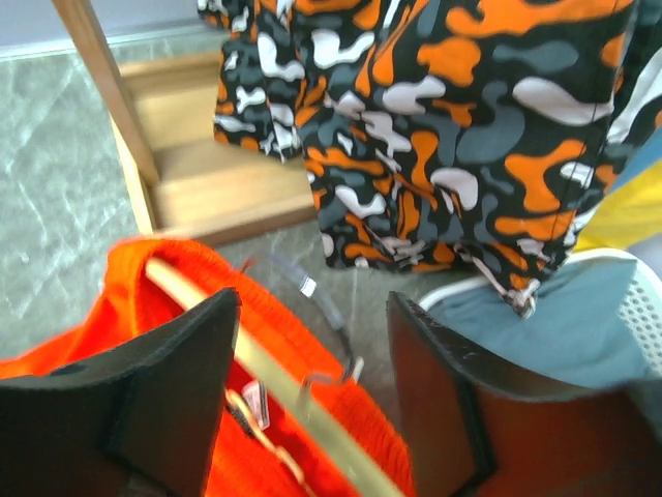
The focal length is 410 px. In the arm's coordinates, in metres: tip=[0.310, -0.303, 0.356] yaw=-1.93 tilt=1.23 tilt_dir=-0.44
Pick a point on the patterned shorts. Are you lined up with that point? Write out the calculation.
Patterned shorts: at (462, 129)
Where the gripper would land, going straight down: (260, 361)
Gap right in the image ~ 0.106 m
Gap up in the image ~ 0.132 m
Image right, in the arm's axes = (cos(yaw), sin(yaw)) = (cos(-1.93), sin(-1.93)) = (-0.352, -0.936)
Image up, in the arm's axes = (-sin(yaw), cos(yaw)) = (0.936, -0.352)
Move = gap right * image right + gap up * image up = 0.106 * (-0.352, -0.936) + 0.132 * (0.936, -0.352) = (0.086, -0.146) m
Target = tip + move = (0.310, -0.303) + (0.086, -0.146) = (0.396, -0.449) m
Distance to move = sqrt(0.086**2 + (-0.146)**2) = 0.169 m
Lined up (within 0.02 m)? 0.169 >= 0.02, so no
